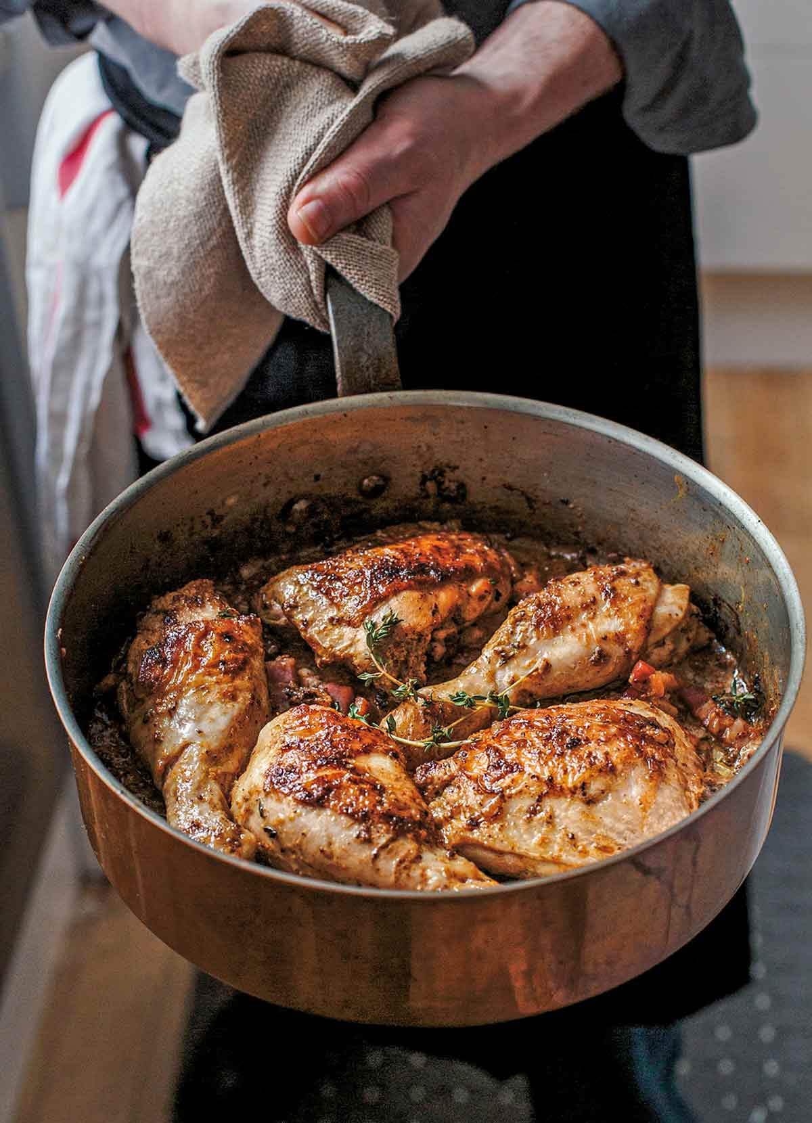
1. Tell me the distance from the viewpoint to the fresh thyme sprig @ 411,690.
~61.4cm
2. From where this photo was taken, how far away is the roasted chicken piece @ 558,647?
~62.5cm
